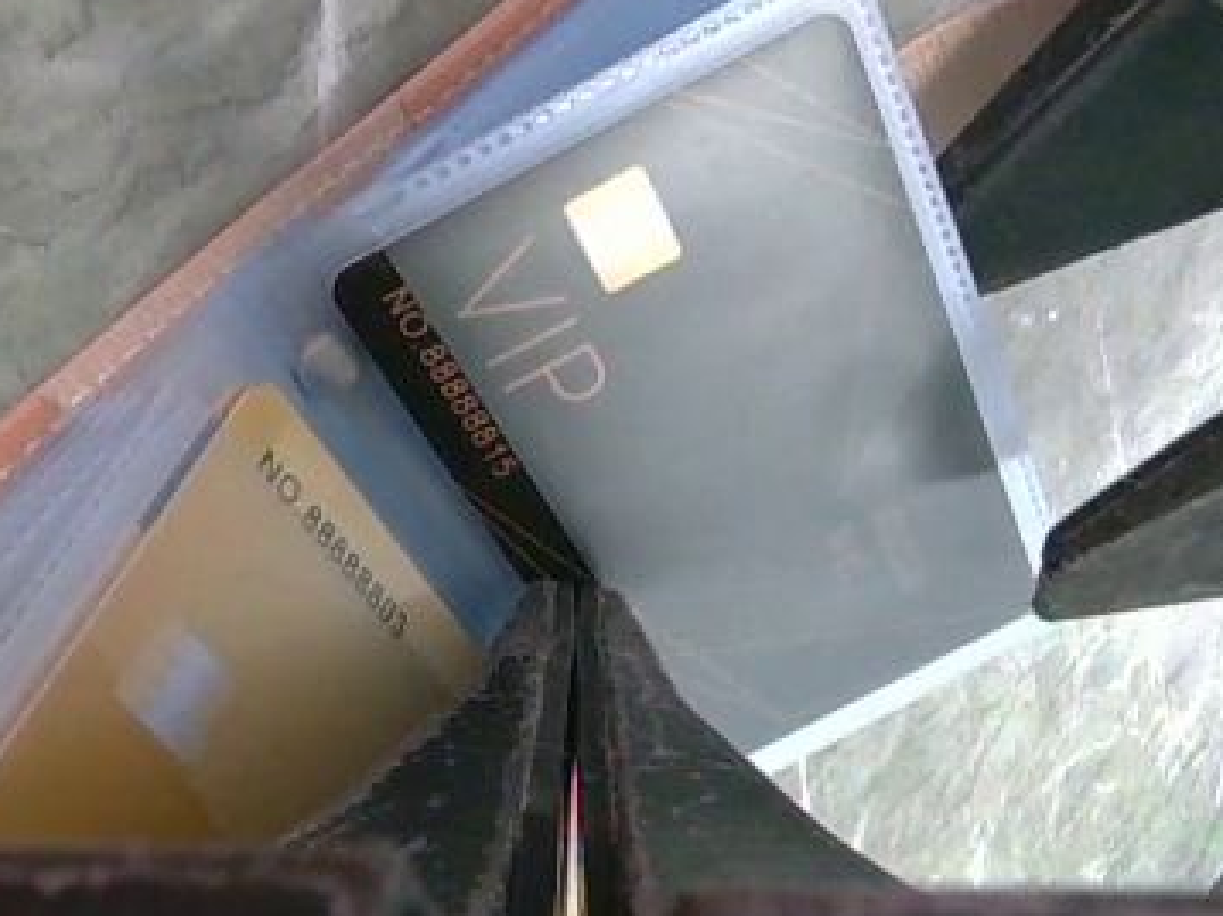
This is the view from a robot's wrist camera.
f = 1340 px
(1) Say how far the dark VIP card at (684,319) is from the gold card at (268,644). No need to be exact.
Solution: It comes to 5cm.
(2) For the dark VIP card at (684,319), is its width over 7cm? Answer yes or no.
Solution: no
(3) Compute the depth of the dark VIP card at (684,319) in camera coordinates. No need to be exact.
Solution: I'd say 13cm.
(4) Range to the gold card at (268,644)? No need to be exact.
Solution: Roughly 12cm.
